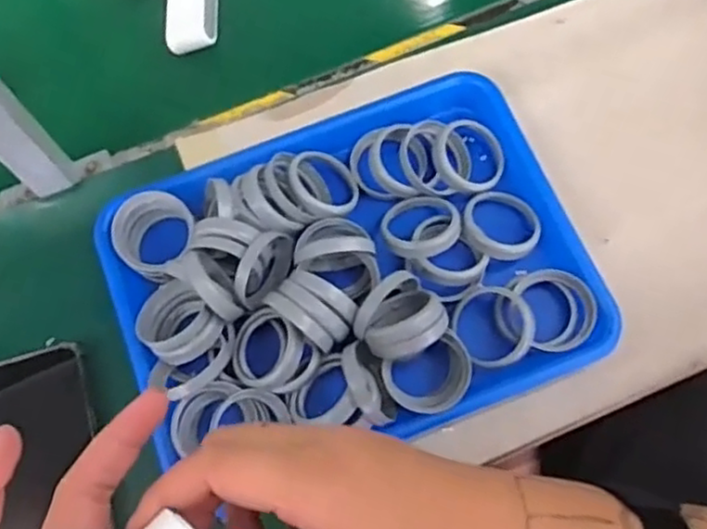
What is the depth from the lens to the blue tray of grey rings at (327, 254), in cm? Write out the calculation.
Edge pixels: (135, 373), (566, 211)
True size across the view ≈ 32.8 cm
Size in pixels = sqrt((566 - 135)^2 + (373 - 211)^2) = 460 px
Focal length ≈ 680 px
Depth = focal length * true size / size in pixels = 680 * 32.8 / 460 = 48.5 cm
